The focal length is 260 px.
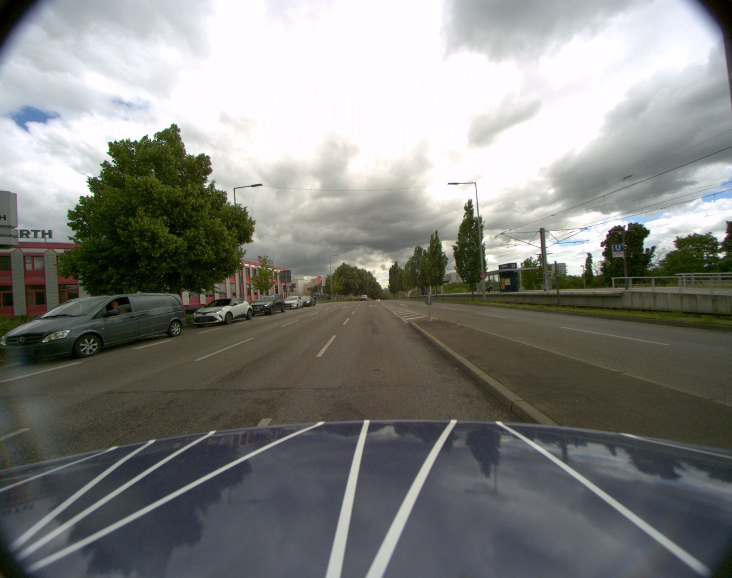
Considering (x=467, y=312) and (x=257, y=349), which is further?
(x=467, y=312)

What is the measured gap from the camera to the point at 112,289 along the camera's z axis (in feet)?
42.8

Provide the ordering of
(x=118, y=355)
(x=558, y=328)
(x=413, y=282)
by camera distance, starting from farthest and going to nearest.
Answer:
(x=413, y=282)
(x=558, y=328)
(x=118, y=355)

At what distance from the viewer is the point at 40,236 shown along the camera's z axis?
25614mm

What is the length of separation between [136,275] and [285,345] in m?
11.3

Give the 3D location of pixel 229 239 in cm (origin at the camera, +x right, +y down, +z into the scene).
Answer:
(-816, -311, 1521)

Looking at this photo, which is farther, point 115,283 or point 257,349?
point 115,283

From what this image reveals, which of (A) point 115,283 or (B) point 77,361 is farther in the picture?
(A) point 115,283

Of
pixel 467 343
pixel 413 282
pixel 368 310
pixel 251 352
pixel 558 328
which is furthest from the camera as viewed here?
pixel 413 282

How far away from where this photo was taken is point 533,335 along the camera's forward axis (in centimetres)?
848

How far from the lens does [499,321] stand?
1193 cm

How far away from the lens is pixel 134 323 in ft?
28.8

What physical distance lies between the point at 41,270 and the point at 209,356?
107 feet

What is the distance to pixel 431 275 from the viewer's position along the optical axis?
1440 inches

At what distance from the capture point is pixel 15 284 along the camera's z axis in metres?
24.1

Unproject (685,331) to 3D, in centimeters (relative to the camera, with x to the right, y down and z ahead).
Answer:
(1027, 127, 831)

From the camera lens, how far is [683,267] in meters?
26.1

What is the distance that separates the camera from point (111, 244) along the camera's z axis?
1327 cm

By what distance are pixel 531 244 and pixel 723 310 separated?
14.6m

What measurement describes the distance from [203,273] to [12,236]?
11.1m

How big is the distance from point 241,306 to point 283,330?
245 inches

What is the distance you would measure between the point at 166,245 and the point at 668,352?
17.9 m

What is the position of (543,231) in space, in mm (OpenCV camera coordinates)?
(17611, -6081, 25721)
